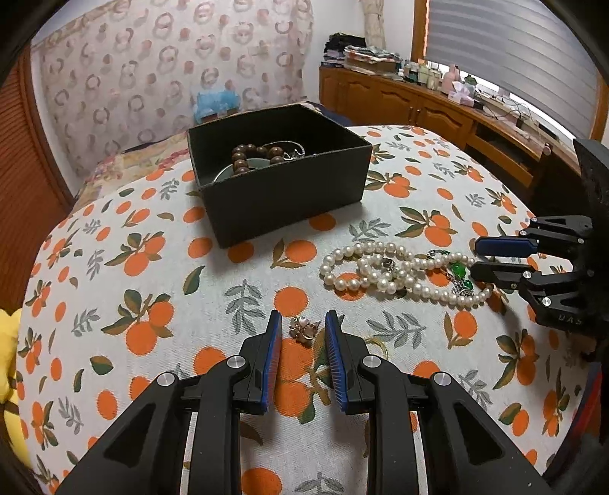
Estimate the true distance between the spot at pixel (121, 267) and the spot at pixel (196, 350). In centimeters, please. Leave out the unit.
10.9
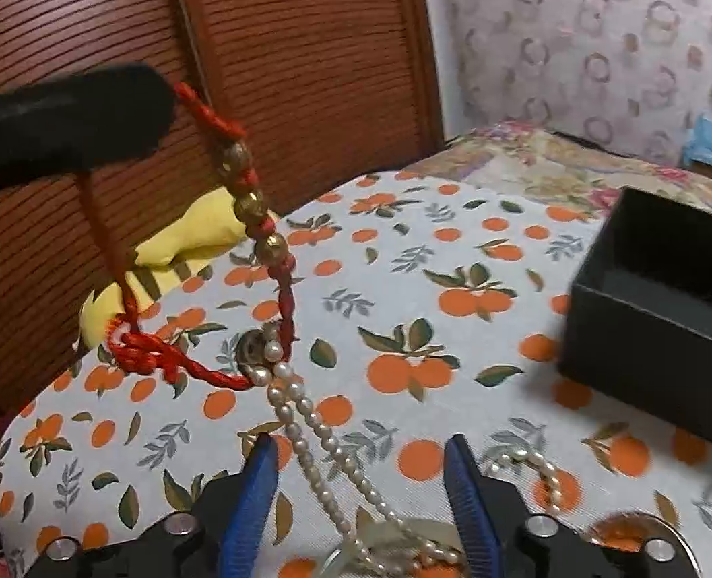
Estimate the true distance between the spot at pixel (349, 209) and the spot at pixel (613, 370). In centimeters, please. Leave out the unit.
28.1
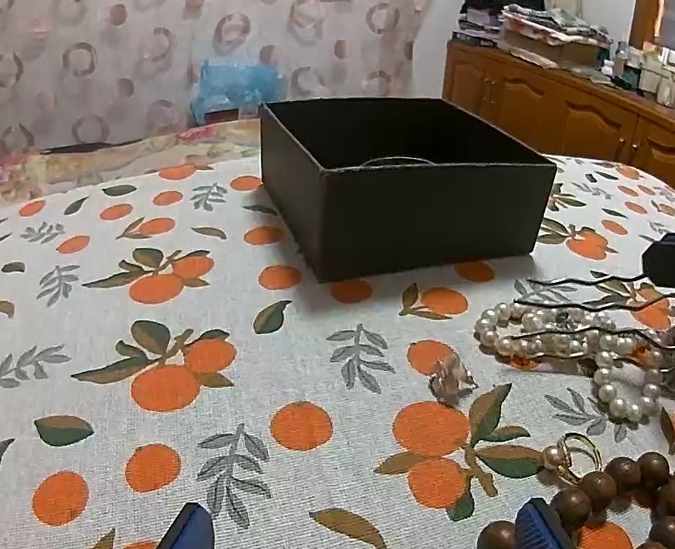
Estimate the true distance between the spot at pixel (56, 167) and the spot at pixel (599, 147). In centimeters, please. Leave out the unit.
165.1
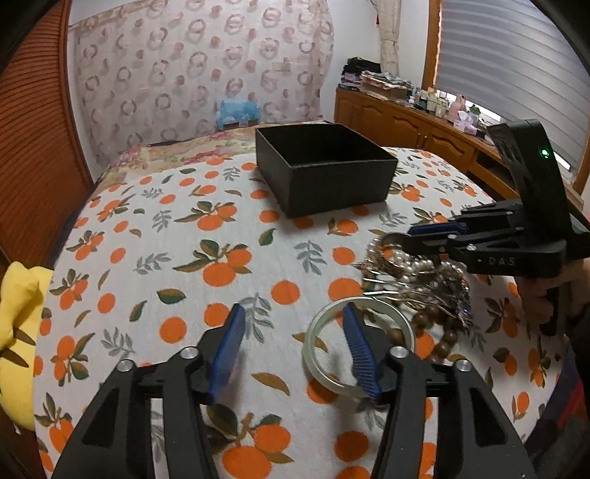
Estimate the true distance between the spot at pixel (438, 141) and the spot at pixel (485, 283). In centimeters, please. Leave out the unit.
139.3
